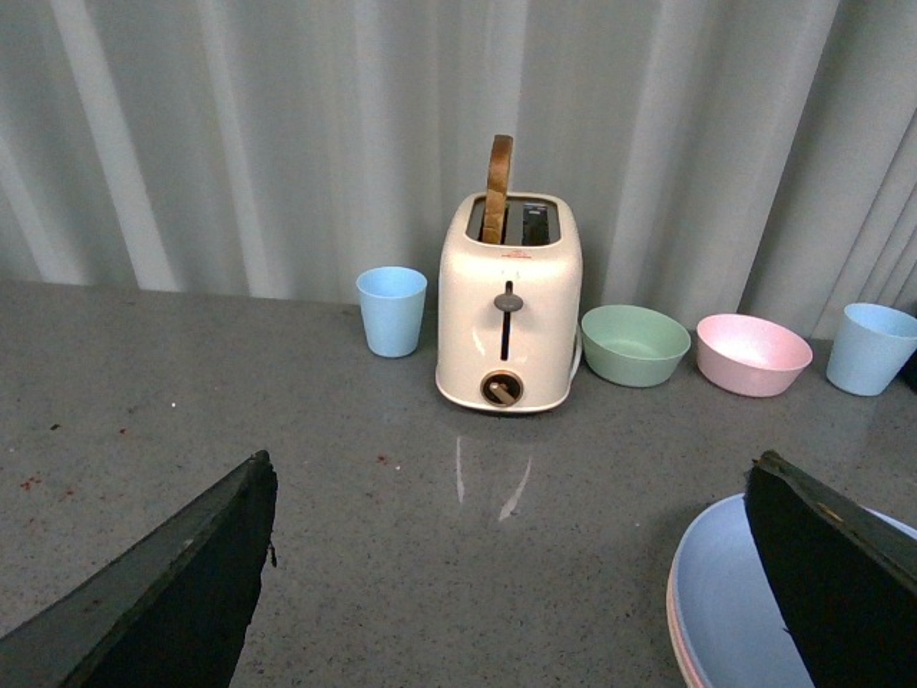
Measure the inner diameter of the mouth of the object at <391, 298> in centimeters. 7 cm
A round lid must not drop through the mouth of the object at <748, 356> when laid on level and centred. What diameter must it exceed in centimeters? 11 cm
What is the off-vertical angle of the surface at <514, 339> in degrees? 3 degrees
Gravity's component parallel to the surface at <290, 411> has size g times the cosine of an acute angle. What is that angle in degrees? 90 degrees
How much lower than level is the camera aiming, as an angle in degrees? 30 degrees
